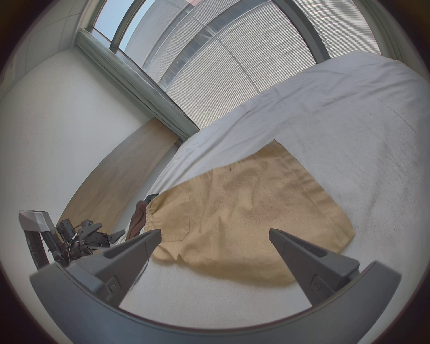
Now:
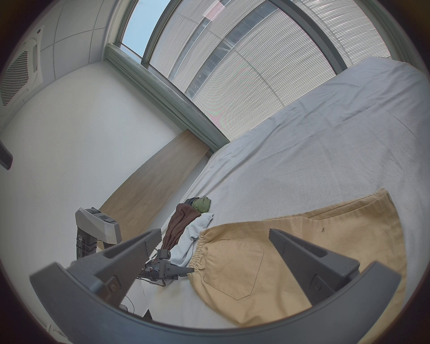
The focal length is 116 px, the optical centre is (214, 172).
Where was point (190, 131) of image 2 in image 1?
[157, 119]
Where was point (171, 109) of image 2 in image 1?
[137, 96]
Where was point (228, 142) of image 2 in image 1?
[198, 131]
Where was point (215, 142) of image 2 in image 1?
[185, 132]
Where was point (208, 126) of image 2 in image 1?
[176, 113]
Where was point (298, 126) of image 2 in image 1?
[269, 112]
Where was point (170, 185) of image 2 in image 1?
[134, 180]
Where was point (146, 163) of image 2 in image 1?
[108, 157]
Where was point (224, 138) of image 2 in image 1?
[195, 128]
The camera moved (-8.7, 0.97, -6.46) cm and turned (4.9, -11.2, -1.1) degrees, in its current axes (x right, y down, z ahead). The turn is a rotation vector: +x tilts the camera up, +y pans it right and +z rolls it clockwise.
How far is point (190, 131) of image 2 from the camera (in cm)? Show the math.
Match in image 1: (157, 119)
Lens distortion: too large to triangulate
Depth ≈ 142.1 cm
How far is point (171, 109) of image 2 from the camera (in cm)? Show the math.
Match in image 1: (137, 96)
Lens distortion: too large to triangulate
Depth ≈ 124.7 cm
